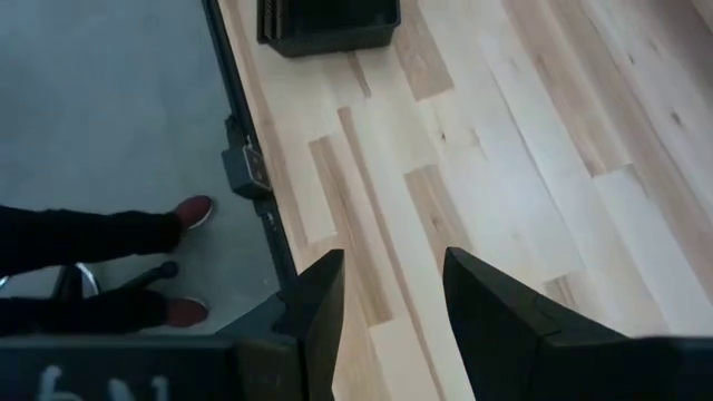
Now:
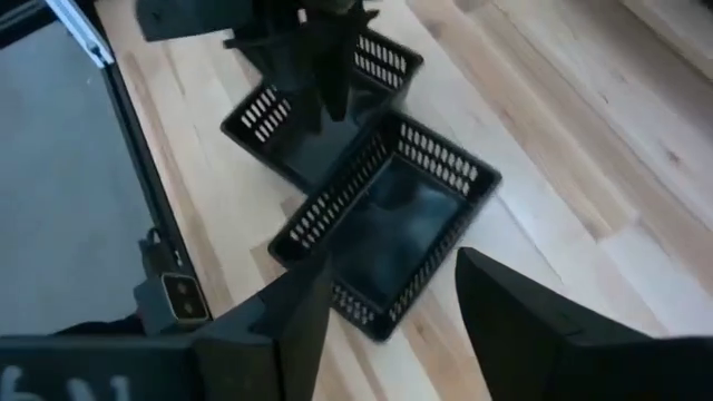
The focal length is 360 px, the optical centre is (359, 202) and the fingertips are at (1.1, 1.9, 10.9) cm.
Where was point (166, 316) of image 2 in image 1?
[245, 175]
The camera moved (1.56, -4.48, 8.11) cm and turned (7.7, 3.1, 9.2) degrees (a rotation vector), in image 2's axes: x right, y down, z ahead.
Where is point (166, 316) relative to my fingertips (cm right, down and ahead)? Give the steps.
In image 1: (245, 175)
Lens distortion: small
Without the rotation = (245, 175) rotated by (-7.7, -3.1, -9.2) degrees = (224, 244)
Shift in y = 244 - 316 = -72 px
Pixels from centre = 244 - 202 = 42 px
Depth = (focal length * move down - pixels from centre * move ahead) / shift = (360 * (-4.48) - 42 * 8.11) / (-72) = (-1612.8 - 340.62) / (-72) = -1953.42 / (-72) = 27.1 cm
Right of the camera ≈ -14.7 cm
Down from the camera ≈ 8.7 cm
From the fingertips = (right, down, depth) - fingertips = (-14.7, 8.7, 27.1) - (1.1, 1.9, 10.9) = (-15.8, 6.8, 16.2) cm
Between the fingers? no
